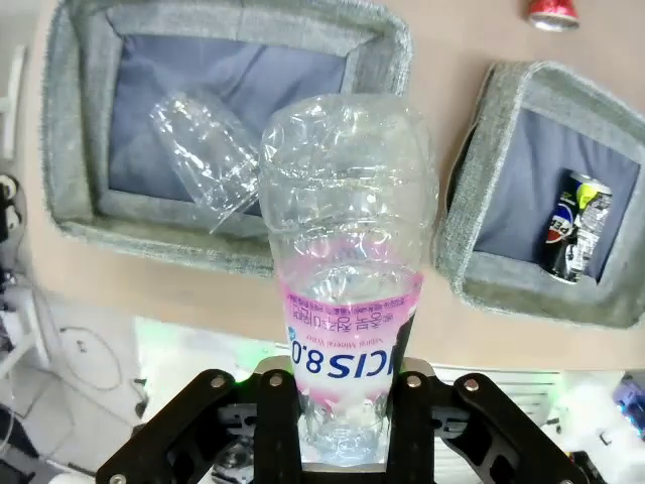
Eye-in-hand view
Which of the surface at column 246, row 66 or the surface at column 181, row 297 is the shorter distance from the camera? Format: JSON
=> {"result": "surface at column 246, row 66"}
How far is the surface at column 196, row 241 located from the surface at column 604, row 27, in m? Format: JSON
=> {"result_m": 0.491}
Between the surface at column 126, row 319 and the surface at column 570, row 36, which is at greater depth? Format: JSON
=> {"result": "surface at column 126, row 319"}
